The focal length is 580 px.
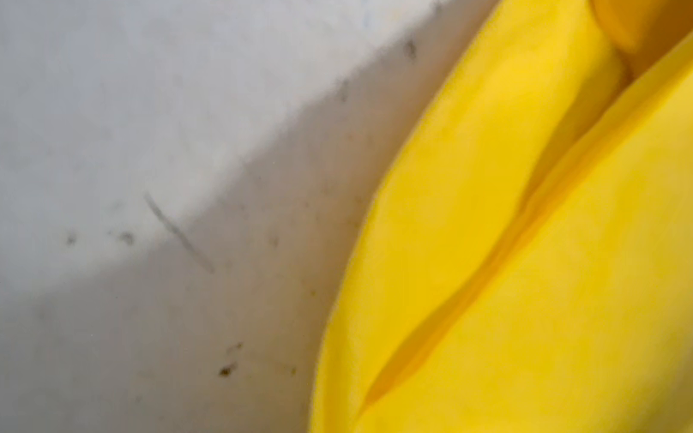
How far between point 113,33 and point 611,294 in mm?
89

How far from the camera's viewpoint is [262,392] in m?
0.083

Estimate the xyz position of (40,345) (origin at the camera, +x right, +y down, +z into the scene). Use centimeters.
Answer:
(-3.4, 1.3, 6.4)

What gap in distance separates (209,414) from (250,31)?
4.8cm

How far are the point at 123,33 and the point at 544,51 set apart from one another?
54 millimetres

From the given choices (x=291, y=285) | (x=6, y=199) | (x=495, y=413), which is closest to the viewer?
(x=6, y=199)

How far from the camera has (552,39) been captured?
0.259ft

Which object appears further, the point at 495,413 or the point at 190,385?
the point at 495,413

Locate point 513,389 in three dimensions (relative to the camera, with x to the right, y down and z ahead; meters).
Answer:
(0.029, 0.028, 0.102)

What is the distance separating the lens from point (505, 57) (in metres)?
0.077

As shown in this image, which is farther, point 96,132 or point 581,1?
point 581,1

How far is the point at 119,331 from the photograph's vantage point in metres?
0.068

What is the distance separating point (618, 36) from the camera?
0.082m

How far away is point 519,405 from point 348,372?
0.038m

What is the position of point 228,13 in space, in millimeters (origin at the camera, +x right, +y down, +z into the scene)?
(-13, -20, 61)

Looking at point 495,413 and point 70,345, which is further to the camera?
point 495,413

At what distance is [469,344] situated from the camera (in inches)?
3.62

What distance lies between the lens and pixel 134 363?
7.1cm

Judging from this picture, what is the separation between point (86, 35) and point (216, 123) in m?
0.016

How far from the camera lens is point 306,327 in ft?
0.271

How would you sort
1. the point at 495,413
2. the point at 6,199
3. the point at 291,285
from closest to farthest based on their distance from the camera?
the point at 6,199, the point at 291,285, the point at 495,413

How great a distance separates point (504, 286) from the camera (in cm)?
9.0

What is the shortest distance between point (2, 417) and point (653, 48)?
9.6 centimetres
